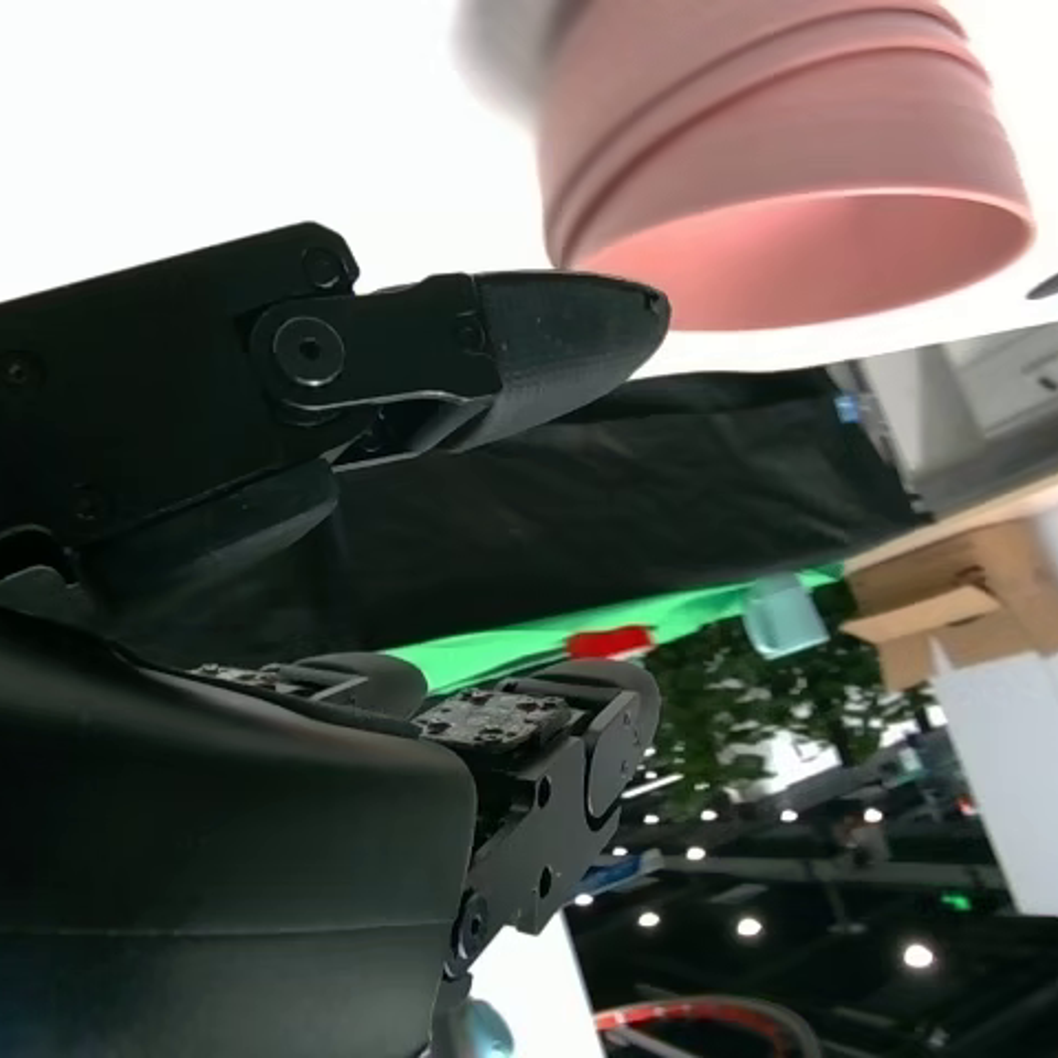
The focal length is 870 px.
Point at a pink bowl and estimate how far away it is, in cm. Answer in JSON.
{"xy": [823, 175], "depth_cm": 17.9}
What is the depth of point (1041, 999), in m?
3.757
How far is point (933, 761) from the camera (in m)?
4.670
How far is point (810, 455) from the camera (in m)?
1.009
